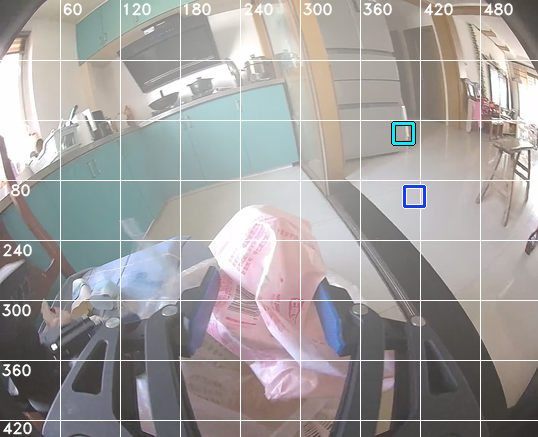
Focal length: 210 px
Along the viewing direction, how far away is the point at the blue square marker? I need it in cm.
107 centimeters
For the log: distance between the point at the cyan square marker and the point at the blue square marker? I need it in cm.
89 centimeters
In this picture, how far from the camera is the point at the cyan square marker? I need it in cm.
154 centimeters
